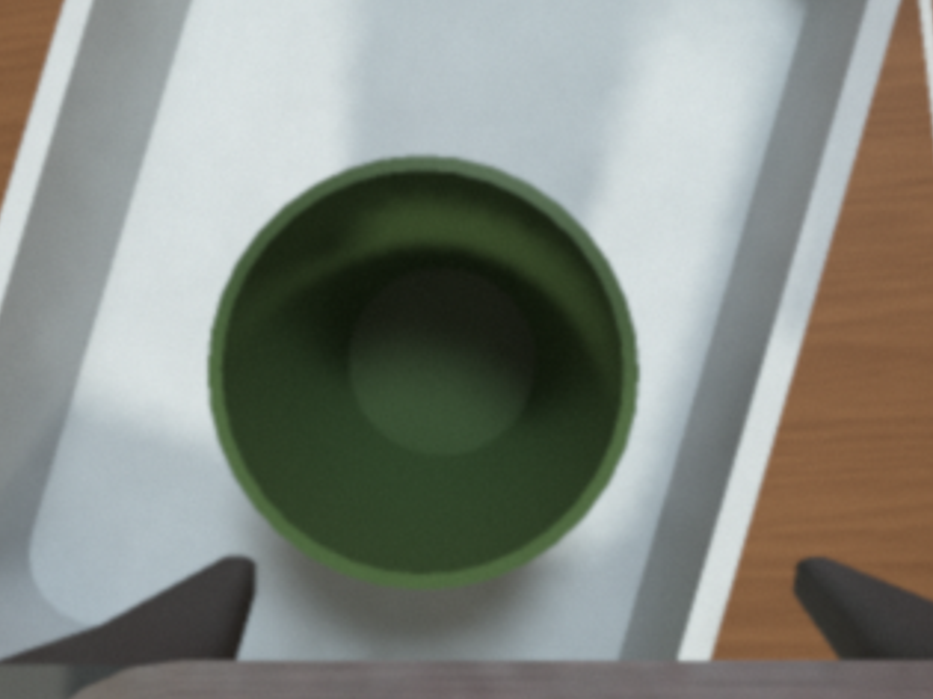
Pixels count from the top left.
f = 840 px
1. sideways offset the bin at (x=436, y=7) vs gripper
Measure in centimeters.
1.2 cm to the left
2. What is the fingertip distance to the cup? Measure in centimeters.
10.0 cm
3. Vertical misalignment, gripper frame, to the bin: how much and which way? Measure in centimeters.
11.1 cm up
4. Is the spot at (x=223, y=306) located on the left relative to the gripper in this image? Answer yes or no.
yes
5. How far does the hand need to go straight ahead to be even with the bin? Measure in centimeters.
13.2 cm
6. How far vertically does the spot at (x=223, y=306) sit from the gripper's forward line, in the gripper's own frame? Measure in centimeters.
4.3 cm up
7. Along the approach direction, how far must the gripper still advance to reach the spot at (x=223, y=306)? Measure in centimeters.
3.1 cm
